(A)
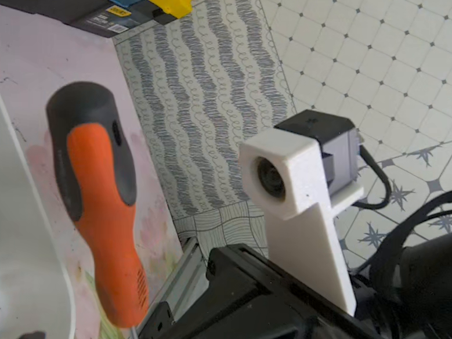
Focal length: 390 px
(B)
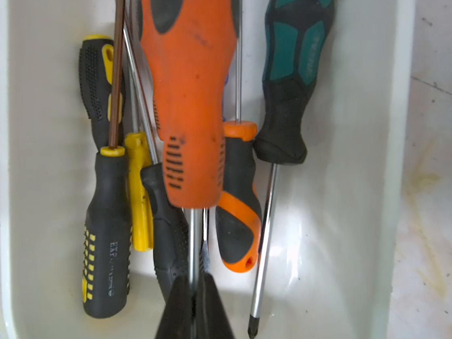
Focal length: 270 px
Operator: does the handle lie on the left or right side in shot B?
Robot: left
